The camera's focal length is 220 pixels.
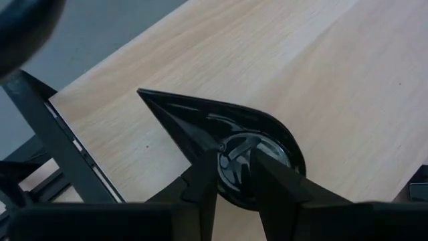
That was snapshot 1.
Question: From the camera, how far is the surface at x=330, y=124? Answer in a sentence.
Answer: Looking through the camera, the surface at x=330, y=124 is about 5.6 inches away.

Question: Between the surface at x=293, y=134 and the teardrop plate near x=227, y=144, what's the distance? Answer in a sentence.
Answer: Between the surface at x=293, y=134 and the teardrop plate near x=227, y=144, the distance is 2.1 inches.

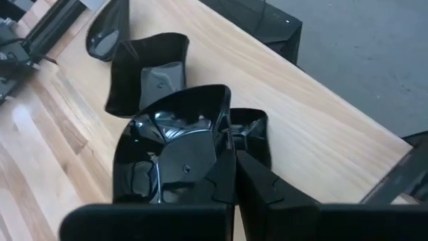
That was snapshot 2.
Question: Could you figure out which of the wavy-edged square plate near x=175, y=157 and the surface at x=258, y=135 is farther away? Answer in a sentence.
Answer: Seen from the camera, of the wavy-edged square plate near x=175, y=157 and the surface at x=258, y=135 the further one is the surface at x=258, y=135.

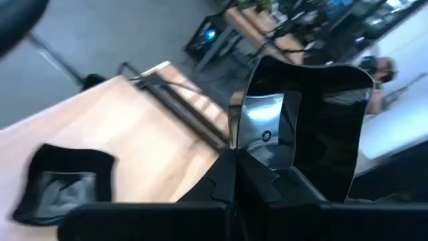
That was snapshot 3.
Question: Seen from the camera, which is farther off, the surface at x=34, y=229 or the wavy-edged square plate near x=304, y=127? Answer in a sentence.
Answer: Out of the surface at x=34, y=229 and the wavy-edged square plate near x=304, y=127, the one further from the camera is the surface at x=34, y=229.

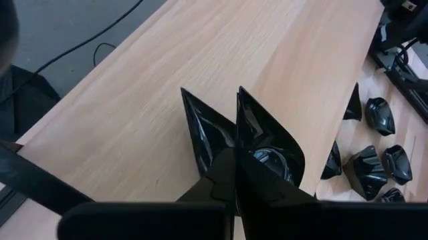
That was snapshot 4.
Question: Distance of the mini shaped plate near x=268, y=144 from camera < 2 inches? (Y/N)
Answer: N.

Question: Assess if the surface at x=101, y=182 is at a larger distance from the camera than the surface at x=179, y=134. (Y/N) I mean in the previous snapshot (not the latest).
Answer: N.

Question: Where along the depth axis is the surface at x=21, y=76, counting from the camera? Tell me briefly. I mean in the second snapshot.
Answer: The surface at x=21, y=76 is at a depth of 22.6 inches.

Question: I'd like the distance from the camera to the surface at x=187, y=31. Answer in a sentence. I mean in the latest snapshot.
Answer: The surface at x=187, y=31 lies at roughly 6.4 inches from the camera.

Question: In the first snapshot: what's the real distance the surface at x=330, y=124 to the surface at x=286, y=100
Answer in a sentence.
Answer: A straight line from the surface at x=330, y=124 to the surface at x=286, y=100 would be 1.3 inches long.

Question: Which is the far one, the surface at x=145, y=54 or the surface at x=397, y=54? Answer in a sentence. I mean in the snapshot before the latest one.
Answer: Depth comparison of the surface at x=145, y=54 and the surface at x=397, y=54: the farther is the surface at x=397, y=54.

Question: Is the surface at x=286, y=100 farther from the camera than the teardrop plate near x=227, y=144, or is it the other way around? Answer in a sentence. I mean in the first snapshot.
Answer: Ranking the surface at x=286, y=100 and the teardrop plate near x=227, y=144 by depth, the farther comes out as the surface at x=286, y=100.

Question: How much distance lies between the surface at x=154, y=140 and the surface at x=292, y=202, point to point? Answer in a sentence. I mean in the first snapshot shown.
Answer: Measured in 3D, the distance from the surface at x=154, y=140 to the surface at x=292, y=202 is 3.8 inches.

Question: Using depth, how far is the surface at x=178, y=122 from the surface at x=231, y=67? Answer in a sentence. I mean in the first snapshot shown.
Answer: The surface at x=231, y=67 lies at a distance from the surface at x=178, y=122 of about 2.4 inches.

